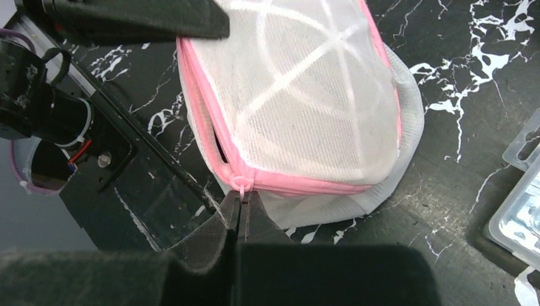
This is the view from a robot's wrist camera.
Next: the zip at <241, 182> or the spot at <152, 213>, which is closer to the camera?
the zip at <241, 182>
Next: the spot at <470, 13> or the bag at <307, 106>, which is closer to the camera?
the bag at <307, 106>
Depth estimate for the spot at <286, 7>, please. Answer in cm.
Depth: 17.1 cm.
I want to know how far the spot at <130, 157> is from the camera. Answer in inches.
Looks like 14.2 in.
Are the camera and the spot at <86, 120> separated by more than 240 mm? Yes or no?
Yes.
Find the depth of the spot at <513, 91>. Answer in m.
The depth is 0.250 m.
